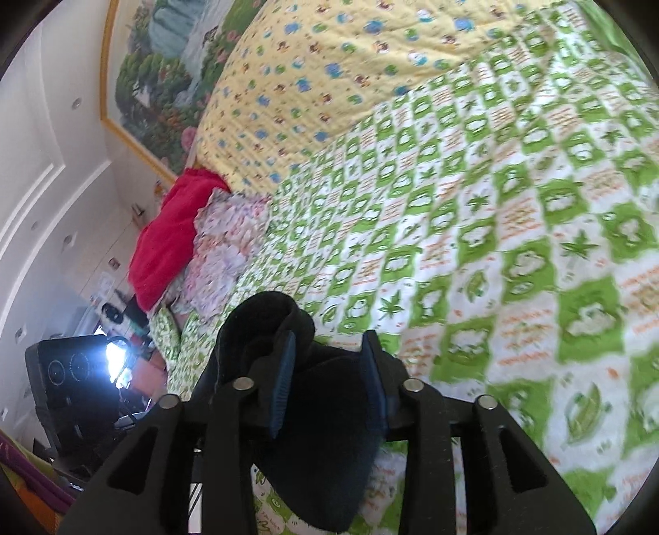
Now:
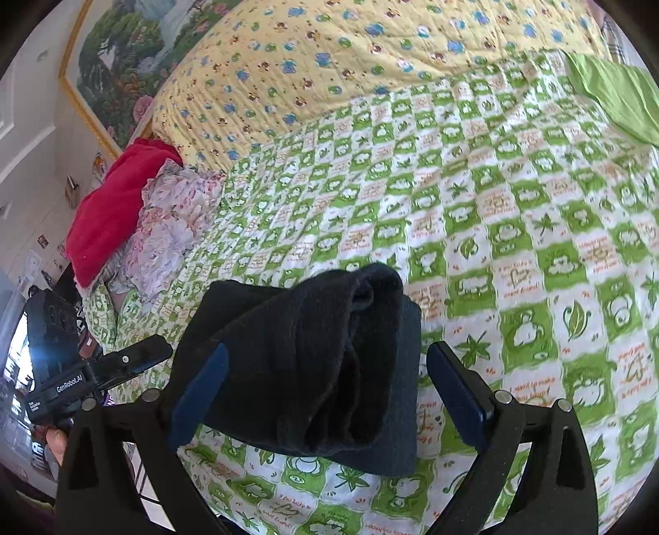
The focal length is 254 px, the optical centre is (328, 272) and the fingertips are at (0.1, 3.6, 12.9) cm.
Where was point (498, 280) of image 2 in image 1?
[498, 337]
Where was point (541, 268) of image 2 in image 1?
[559, 324]
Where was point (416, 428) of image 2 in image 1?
[366, 488]
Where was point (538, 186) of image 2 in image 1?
[573, 186]
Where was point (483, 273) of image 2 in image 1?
[483, 326]
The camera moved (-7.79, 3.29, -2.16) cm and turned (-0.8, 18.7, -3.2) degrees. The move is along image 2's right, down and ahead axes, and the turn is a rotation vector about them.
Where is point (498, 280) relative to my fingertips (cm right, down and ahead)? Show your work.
Same point in image 1: (498, 337)
Lens distortion: too large to triangulate
Depth by eye ≈ 16.2 cm
Right of the camera ≈ 13.0 cm
Down from the camera ≈ 0.6 cm
From the fingertips = (right, down, depth) − fingertips = (13.0, 0.6, 16.2) − (0.1, 3.6, 12.9) = (12.9, -3.0, 3.3) cm
Between the fingers? no
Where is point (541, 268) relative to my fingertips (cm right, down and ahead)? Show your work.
Same point in image 1: (559, 324)
Lens distortion: too large to triangulate
Depth by eye ≈ 14.1 cm
Right of the camera ≈ 16.2 cm
Down from the camera ≈ -0.2 cm
From the fingertips = (right, down, depth) − fingertips = (16.2, -0.2, 14.1) − (0.1, 3.6, 12.9) = (16.1, -3.8, 1.2) cm
Between the fingers? no
